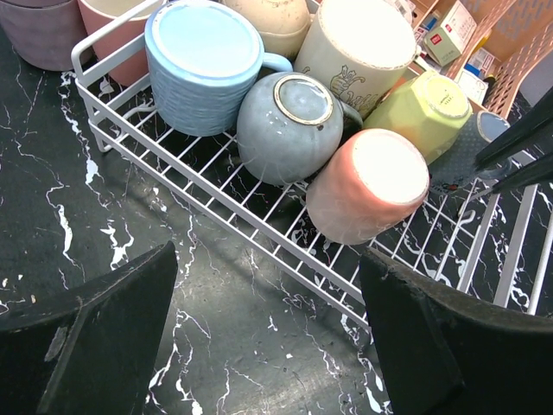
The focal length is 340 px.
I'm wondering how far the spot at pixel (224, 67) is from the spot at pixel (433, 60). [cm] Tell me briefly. Roughly 40.3 centimetres.
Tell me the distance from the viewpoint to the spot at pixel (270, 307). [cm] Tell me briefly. Roughly 34.6 centimetres.
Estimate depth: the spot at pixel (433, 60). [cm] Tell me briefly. Maybe 52.9 centimetres.
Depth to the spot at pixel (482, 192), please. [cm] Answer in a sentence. The camera is 45.5 centimetres from the spot at pixel (482, 192).
